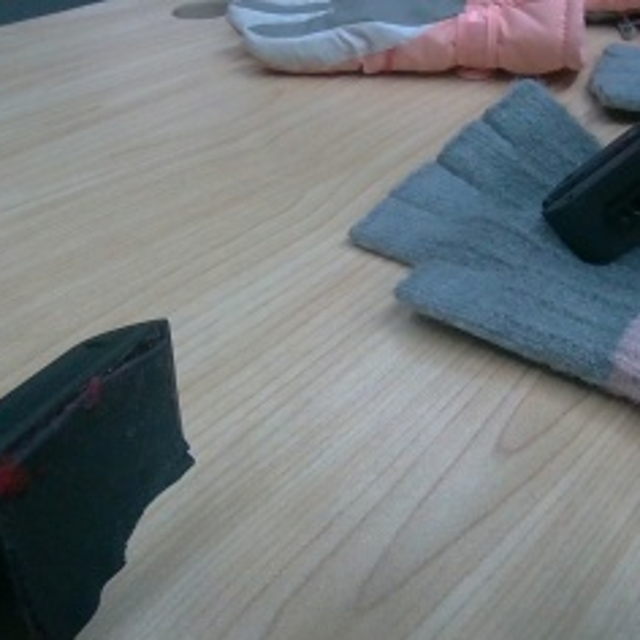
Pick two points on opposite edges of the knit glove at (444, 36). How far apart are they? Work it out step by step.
True size ≈ 18.0 cm
Edges: (242, 36), (581, 36)
Size in the image = 581 - 242 = 339 px
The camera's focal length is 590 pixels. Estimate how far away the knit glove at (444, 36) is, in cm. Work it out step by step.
Distance from the camera = focal length × true size / size in the image = 590 × 18.0 / 339 = 31.3 cm
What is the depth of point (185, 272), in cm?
20.3
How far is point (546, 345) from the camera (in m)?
0.160
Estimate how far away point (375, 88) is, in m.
0.317
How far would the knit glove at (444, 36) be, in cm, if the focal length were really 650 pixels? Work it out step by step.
Distance from the camera = focal length × true size / size in the image = 650 × 18.0 / 339 = 34.5 cm
